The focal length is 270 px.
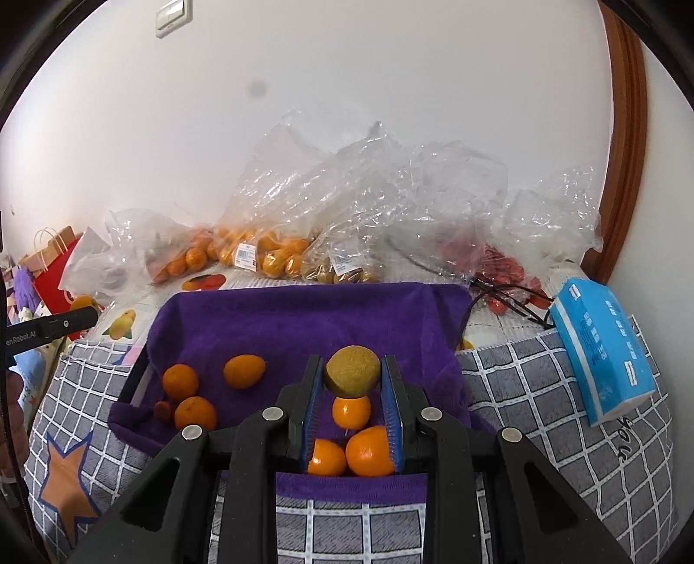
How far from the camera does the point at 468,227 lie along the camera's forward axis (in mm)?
257

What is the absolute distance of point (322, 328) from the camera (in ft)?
0.957

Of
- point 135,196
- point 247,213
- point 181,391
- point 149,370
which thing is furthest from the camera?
point 135,196

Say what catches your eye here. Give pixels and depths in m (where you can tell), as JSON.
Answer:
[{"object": "checked cloth", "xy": [542, 391], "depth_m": 0.198}, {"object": "blue tissue pack", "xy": [603, 347]}, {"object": "round yellow-green fruit", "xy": [352, 370], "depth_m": 0.108}]

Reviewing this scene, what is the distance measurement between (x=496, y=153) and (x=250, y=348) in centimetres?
43.8

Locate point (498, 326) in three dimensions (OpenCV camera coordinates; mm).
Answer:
(168, 36, 275)

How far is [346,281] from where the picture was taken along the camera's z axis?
0.335 m

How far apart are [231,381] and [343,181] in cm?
27.7

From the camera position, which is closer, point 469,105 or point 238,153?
point 469,105

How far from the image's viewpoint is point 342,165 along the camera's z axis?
13.30 inches

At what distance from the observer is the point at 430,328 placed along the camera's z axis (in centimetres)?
24.6

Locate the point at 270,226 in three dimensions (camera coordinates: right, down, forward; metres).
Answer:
(-0.121, -0.102, 0.373)

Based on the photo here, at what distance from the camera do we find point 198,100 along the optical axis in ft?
1.001

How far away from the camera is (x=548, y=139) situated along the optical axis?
11.30 inches

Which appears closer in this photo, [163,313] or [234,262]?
[163,313]

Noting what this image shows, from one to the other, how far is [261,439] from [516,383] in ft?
0.802

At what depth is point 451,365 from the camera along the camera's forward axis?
7.94 inches

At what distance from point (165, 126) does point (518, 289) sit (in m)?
0.638
